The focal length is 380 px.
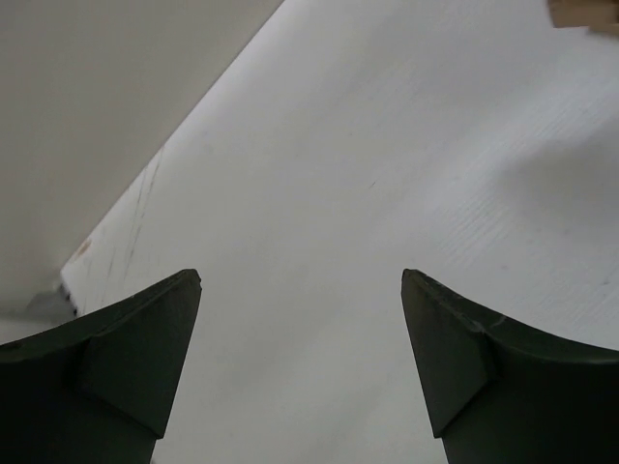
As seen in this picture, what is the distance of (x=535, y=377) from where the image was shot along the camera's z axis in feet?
0.20

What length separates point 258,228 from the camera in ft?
1.42

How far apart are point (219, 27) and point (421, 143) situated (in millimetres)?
288

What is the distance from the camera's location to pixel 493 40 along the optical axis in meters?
0.37

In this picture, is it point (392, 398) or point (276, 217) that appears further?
point (276, 217)

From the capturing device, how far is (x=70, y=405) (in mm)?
73

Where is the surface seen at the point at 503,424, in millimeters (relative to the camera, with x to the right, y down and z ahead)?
(37, 36, 72)

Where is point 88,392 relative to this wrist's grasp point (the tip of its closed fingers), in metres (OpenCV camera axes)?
(-0.042, 0.017, -0.070)

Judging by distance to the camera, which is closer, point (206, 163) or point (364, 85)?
point (364, 85)

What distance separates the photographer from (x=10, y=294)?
0.53 m

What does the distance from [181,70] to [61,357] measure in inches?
18.55

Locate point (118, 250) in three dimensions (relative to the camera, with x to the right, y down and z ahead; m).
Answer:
(-0.265, 0.018, 0.515)

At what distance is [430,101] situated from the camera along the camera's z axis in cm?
38.4

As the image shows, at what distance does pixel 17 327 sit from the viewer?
1.814 ft

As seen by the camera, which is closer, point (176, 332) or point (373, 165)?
point (176, 332)

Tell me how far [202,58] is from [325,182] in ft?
0.77

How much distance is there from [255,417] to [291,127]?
0.32 m

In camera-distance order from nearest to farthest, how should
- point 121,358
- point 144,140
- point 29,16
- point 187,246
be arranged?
1. point 121,358
2. point 29,16
3. point 187,246
4. point 144,140

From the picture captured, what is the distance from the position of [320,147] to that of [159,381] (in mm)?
346

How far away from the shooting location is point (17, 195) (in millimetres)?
441

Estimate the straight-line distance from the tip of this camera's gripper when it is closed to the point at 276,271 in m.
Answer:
0.27

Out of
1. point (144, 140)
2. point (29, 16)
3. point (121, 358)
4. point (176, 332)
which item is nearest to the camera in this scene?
point (121, 358)

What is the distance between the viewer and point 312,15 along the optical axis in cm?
46.4

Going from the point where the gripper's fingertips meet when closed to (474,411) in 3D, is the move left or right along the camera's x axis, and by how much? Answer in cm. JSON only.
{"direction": "right", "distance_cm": 4.2}

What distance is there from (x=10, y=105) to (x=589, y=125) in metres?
0.55

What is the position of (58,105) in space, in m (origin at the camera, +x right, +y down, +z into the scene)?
(-0.273, -0.142, 0.402)

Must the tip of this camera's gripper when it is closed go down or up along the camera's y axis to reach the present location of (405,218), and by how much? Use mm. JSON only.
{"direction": "up", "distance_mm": 34}
